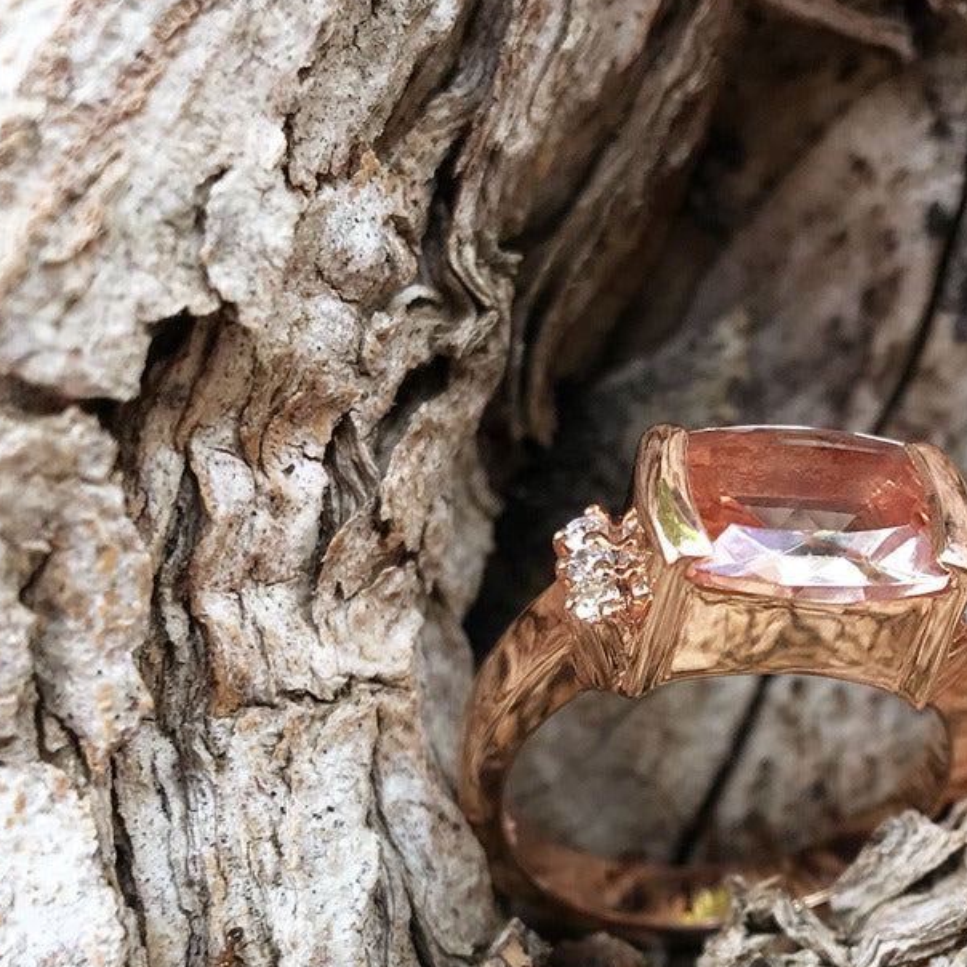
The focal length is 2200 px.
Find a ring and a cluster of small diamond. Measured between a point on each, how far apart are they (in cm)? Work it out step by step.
Ring: at (740, 612), depth ≈ 8.8 cm
Cluster of small diamond: at (602, 567), depth ≈ 8.9 cm
Gap in the image plane ≈ 0.6 cm
Depth gap = 8.9 − 8.8 = 0.1 cm
Distance = √(gap in the image plane² + depth gap²) = √(0.6² + 0.1²) = 0.6 cm
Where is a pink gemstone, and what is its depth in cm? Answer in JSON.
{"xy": [814, 514], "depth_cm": 8.6}
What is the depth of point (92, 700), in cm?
8.0
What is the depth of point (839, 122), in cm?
10.5
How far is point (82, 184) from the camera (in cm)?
7.6
